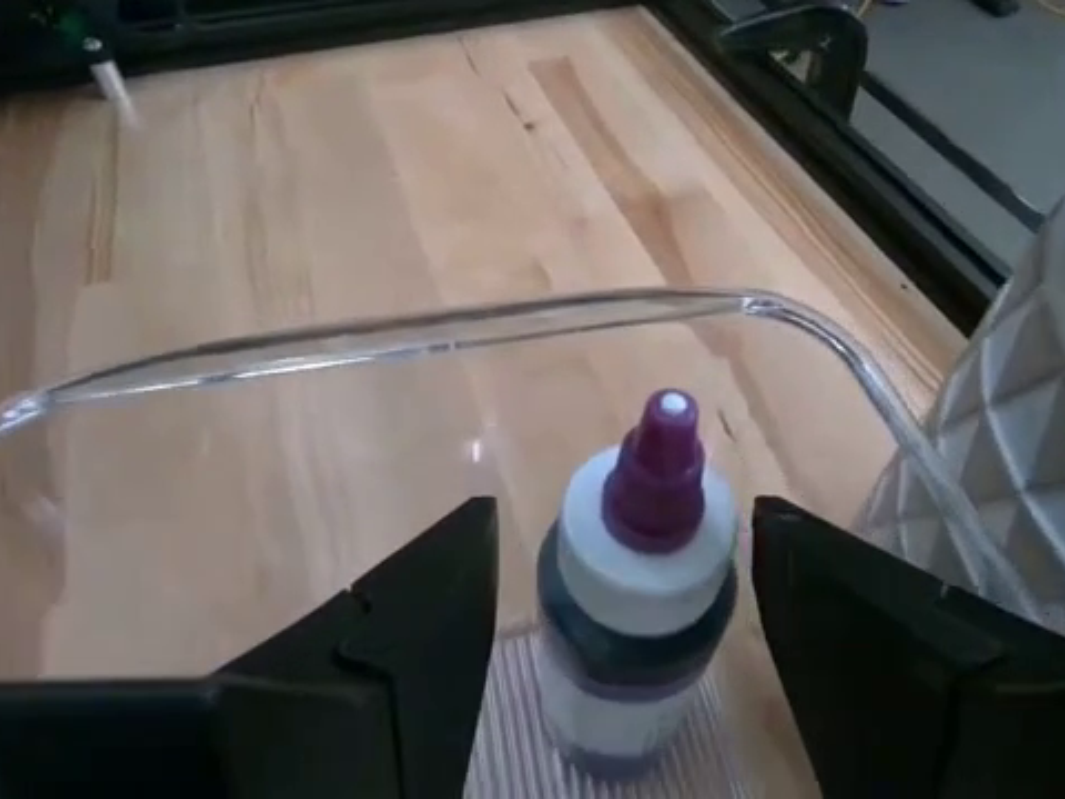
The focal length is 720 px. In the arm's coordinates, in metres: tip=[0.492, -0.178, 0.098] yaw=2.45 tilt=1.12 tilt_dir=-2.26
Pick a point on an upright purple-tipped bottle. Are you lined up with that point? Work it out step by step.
Upright purple-tipped bottle: pixel (637, 589)
Going straight down, the gripper lands at: (633, 522)
Error right in the picture ≈ 0.000 m
Error up in the picture ≈ -0.011 m
Picture right, in the arm's axes = (cos(yaw), sin(yaw)) = (cos(2.45), sin(2.45)) = (-0.770, 0.638)
Picture up, in the arm's axes = (-sin(yaw), cos(yaw)) = (-0.638, -0.770)
Move = error right × picture right + error up × picture up = 0.000 × (-0.770, 0.638) + (-0.011) × (-0.638, -0.770) = (0.007, 0.008) m
New position = tip + move = (0.492, -0.178) + (0.007, 0.008) = (0.499, -0.170) m
Distance to move = √(0.007² + 0.008²) = 0.011 m
Lined up (within 0.02 m)? 0.011 < 0.02, so yes
